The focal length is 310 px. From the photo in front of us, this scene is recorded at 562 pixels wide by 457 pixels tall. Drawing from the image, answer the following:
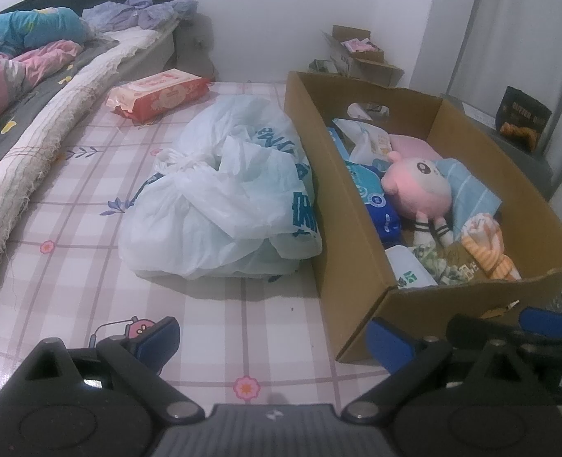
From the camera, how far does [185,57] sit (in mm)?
1726

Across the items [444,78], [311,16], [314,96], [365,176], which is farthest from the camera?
[311,16]

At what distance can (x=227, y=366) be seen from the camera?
231mm

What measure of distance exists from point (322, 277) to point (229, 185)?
0.382 ft

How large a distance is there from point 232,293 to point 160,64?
55.03 inches

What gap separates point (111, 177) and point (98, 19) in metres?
1.56

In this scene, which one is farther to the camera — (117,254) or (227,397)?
(117,254)

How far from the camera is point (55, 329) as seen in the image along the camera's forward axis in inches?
8.71

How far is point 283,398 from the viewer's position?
0.711 ft

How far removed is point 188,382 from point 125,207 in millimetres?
231

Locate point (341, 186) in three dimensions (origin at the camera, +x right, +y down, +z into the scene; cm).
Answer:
(4.5, -3.2, 22.6)

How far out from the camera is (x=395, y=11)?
4.651 ft

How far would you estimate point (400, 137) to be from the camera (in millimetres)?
486

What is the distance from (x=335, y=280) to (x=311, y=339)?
0.200ft

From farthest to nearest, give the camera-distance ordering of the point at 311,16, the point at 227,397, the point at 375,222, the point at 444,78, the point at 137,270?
the point at 311,16
the point at 444,78
the point at 375,222
the point at 137,270
the point at 227,397

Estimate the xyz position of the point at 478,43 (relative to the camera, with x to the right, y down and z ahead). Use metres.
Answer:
(1.075, -1.031, 1.179)

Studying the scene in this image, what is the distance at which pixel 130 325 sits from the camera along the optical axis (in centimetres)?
24.2

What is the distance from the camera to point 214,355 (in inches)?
9.28

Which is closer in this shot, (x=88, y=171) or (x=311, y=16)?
(x=88, y=171)

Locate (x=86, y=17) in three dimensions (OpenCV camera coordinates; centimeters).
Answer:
(-112.5, -127.0, 120.2)

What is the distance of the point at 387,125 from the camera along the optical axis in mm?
493

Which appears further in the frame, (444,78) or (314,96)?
(444,78)

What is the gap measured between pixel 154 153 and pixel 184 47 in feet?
5.57
